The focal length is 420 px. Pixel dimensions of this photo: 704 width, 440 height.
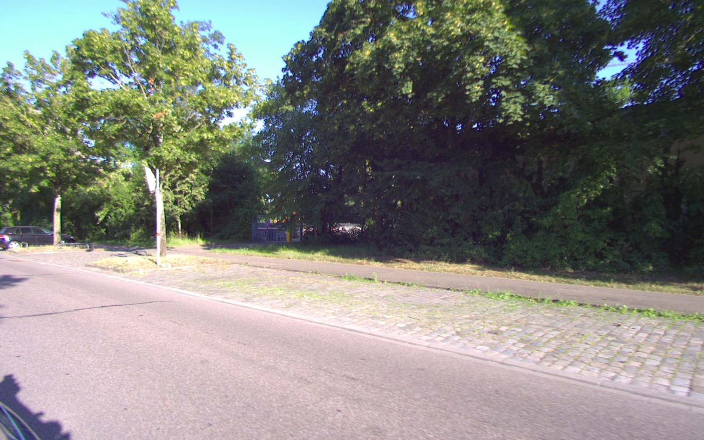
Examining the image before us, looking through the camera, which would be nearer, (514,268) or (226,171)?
(514,268)

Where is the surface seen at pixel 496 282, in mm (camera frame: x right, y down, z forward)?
(3856, 1608, 11266)

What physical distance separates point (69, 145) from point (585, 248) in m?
25.1

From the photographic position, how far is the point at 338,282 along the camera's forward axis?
39.1ft

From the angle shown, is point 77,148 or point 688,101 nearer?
point 688,101

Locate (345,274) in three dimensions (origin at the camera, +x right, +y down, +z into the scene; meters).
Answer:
(-0.20, 1.65, 12.98)

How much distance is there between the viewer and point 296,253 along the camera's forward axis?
20297mm

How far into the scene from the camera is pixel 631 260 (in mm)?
11813

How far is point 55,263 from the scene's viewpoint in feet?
60.4

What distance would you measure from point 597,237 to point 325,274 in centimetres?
834

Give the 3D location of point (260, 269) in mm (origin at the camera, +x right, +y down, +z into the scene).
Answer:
(-3262, 1726, 15018)

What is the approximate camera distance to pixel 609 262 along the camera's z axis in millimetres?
12746

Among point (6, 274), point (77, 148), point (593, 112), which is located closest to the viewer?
point (593, 112)

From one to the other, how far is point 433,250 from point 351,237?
1022 cm

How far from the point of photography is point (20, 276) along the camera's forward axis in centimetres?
1368

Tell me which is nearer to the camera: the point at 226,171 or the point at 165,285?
the point at 165,285

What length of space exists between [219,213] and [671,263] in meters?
28.4

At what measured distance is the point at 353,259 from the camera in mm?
16941

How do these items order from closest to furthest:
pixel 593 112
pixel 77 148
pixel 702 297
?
pixel 702 297 → pixel 593 112 → pixel 77 148

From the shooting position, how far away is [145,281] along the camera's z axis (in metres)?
12.3

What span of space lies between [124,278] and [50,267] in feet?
21.3

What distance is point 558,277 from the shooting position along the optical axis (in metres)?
11.7

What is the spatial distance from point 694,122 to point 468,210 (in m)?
6.67
